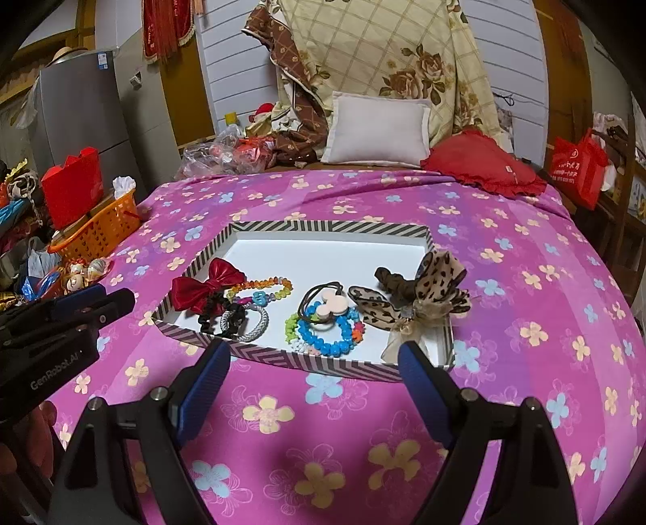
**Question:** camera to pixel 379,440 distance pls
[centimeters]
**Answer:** about 16.3 cm

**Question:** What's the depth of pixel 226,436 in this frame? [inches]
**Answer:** about 7.0 in

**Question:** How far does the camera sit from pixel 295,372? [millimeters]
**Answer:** about 226 mm

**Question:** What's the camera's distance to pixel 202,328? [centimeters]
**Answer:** about 26.4 cm

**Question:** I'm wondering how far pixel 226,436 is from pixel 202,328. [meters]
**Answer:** about 0.129 m

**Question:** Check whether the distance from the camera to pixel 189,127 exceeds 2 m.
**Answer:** nope

